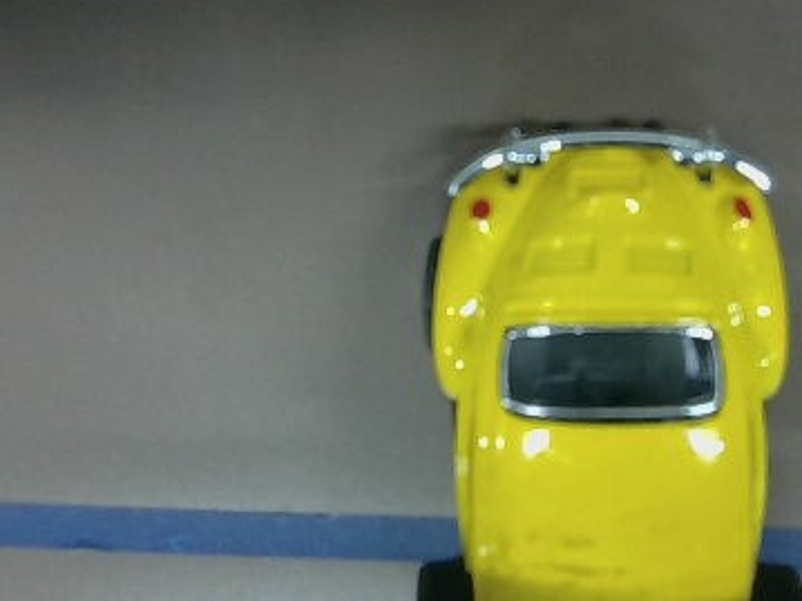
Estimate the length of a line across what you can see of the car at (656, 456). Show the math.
Real span ≈ 4.0 cm
Edge pixels: (454, 463), (766, 453)
Apparent span = √((766 − 454)² + (463 − 453)²) = 312 px
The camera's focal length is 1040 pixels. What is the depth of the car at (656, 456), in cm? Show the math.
Distance = focal length × real span / apparent span = 1040 × 4.0 / 312 = 13.3 cm
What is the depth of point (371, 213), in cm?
15.1
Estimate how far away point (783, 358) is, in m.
0.134
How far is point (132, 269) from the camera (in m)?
0.157
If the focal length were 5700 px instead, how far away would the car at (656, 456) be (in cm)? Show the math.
Distance = focal length × real span / apparent span = 5700 × 4.0 / 312 = 73.1 cm
